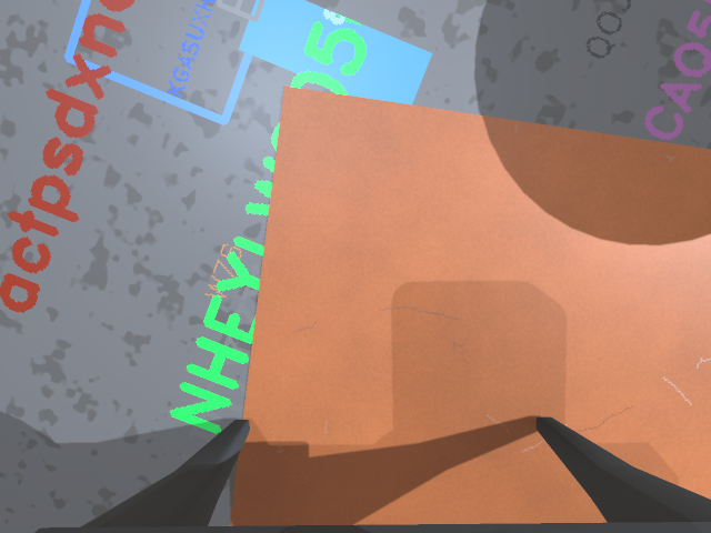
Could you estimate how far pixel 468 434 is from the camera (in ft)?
0.418

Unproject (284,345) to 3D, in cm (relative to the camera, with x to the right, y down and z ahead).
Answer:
(-2.0, 2.2, 12.5)

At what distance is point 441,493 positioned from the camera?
129 mm

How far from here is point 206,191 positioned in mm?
121

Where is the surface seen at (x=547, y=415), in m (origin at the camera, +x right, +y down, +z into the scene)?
(0.054, 0.042, 0.127)

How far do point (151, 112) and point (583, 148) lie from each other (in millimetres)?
114

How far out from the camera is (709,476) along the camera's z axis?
0.128 m

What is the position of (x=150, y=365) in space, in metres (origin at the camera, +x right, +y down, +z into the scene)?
(-0.058, 0.028, 0.127)

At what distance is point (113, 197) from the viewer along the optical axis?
0.122m

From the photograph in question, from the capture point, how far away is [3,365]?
12.7 cm

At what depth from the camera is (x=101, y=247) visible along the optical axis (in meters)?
0.123

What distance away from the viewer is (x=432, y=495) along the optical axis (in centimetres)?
13.0

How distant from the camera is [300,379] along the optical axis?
0.126m
